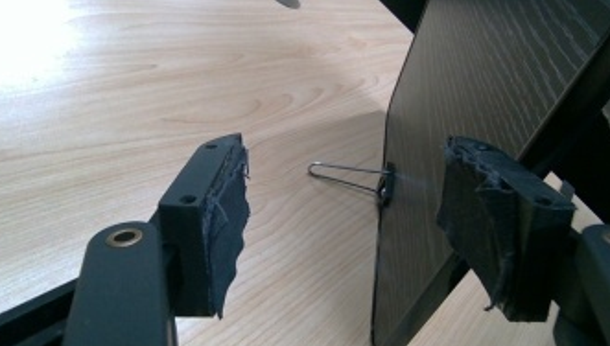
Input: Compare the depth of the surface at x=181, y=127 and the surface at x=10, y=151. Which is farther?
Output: the surface at x=181, y=127
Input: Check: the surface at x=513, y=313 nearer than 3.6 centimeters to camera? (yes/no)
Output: no
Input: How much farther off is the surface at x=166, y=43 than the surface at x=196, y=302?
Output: ~27.7 centimeters
